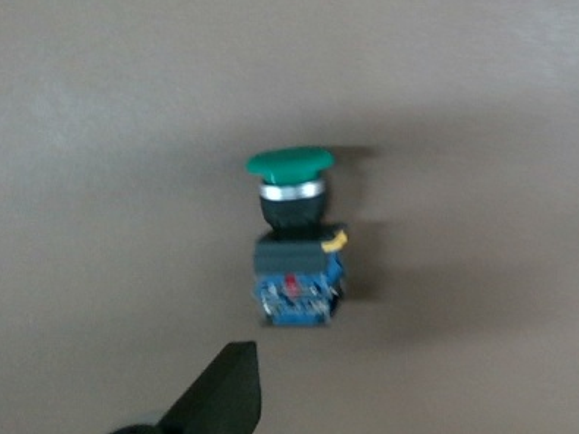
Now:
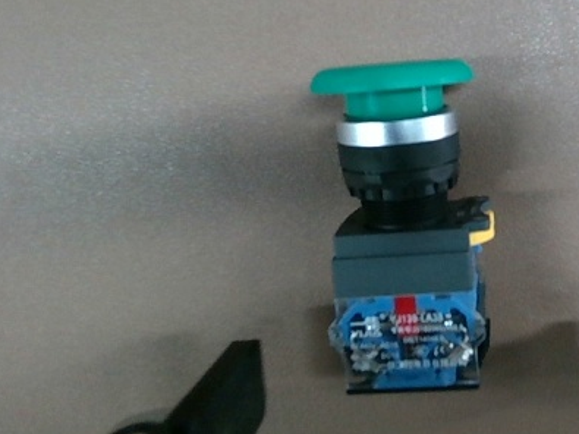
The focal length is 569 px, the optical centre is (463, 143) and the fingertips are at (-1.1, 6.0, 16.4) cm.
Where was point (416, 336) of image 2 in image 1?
[296, 297]
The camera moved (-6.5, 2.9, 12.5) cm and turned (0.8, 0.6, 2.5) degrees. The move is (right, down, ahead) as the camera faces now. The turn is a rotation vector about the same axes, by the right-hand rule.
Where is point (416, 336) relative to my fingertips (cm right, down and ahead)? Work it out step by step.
Match in image 1: (296, 297)
Lens distortion: small
Corrected for the turn = (296, 297) rotated by (-0.8, -0.6, -2.5) degrees = (296, 313)
Parallax in x = 296 − 416 = -120 px
Pixels from centre = 296 − 463 = -167 px
Depth = (focal length × move right − pixels from centre × move ahead) / parallax = (569 × (-6.5) − (-167) × 12.5) / (-120) = (-3698.5 − (-2087.5)) / (-120) = -1611 / (-120) = 13.4 cm
Right of the camera = (x − centre x) × depth / focal length = (416 − 463) × 13.4 / 569 = -1.1 cm
Down from the camera = (y − centre y) × depth / focal length = (336 − 143) × 13.4 / 569 = 4.5 cm
From the fingertips = (right, down, depth) − fingertips = (-1.1, 4.5, 13.4) − (-1.1, 6.0, 16.4) = (0.0, -1.5, -3.0) cm
Is that point where the fingertips would close? maybe
